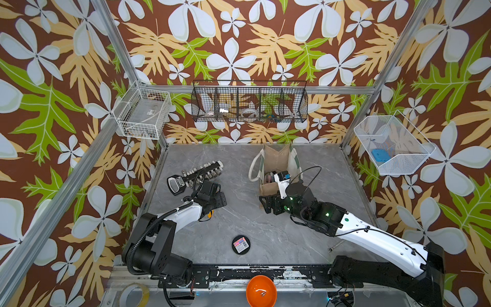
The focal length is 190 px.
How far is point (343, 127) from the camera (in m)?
1.158
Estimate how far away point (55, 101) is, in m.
0.533
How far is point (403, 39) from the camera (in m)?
0.772
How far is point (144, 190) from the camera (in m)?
1.033
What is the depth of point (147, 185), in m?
1.082
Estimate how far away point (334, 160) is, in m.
1.151
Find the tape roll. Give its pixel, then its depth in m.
(145, 298), 0.681 m
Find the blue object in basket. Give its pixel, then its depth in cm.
(380, 155), 82.3 cm
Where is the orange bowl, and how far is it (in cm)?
(261, 291), 71.9 cm
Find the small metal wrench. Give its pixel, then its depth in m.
(330, 249), 0.822 m
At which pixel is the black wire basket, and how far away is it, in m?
(224, 101), 0.997 m
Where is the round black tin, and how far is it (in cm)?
(241, 244), 82.0 cm
